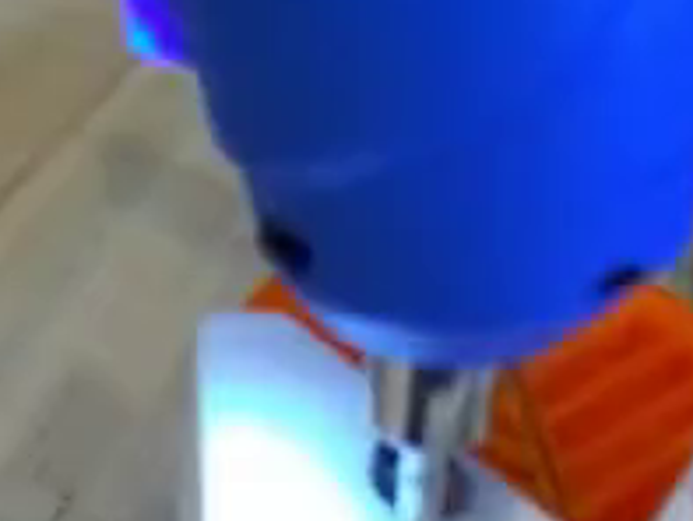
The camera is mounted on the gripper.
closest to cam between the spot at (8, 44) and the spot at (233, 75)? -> The spot at (233, 75)
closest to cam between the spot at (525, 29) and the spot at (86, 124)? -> The spot at (525, 29)
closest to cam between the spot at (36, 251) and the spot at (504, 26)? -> The spot at (504, 26)
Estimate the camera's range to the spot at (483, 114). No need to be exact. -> Approximately 110 mm
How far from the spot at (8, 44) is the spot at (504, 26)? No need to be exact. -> Approximately 434 mm
